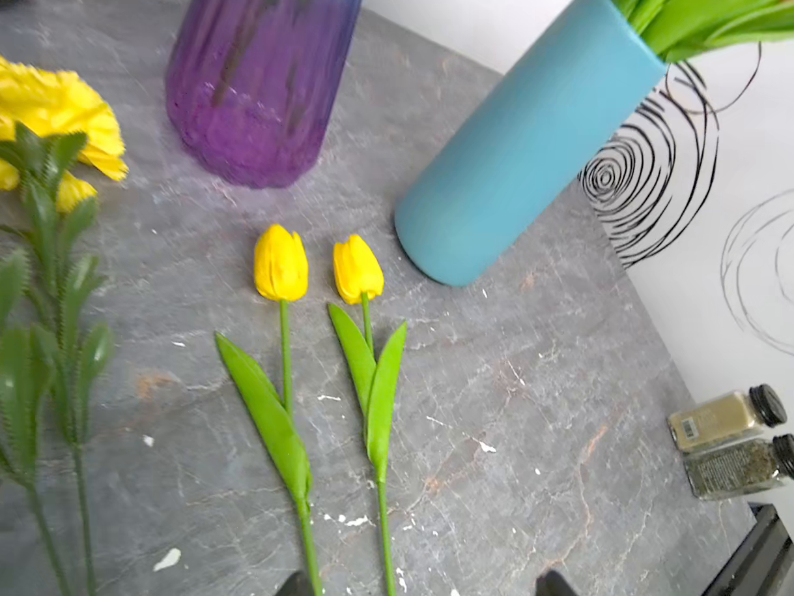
(1) If the purple vase at (255, 67) and the blue vase at (555, 108) were packed in a box in reverse order from how the photo shows them, which side would the purple vase at (255, 67) be on, right or left?
[1] left
[2] right
Solution: [2] right
(2) If a person described the purple vase at (255, 67) as being to the left of the blue vase at (555, 108) here, did they make an error?
[1] no
[2] yes
Solution: [1] no
